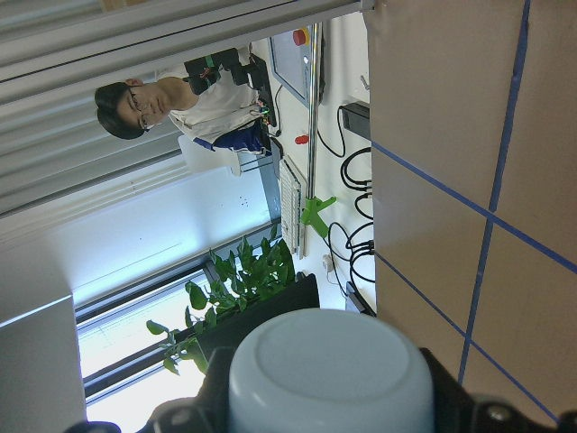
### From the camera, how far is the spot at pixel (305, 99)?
about 93 cm

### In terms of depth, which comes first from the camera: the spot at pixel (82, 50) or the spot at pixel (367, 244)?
the spot at pixel (82, 50)

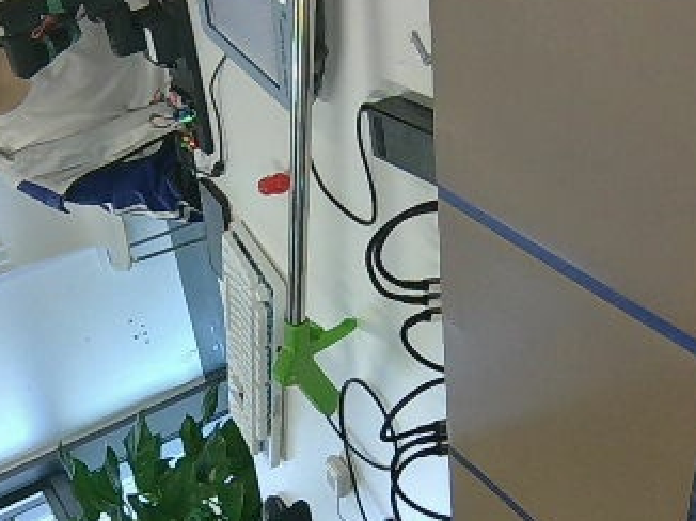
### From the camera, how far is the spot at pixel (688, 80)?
about 47 cm

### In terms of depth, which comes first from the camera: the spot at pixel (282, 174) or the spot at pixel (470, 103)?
the spot at pixel (470, 103)

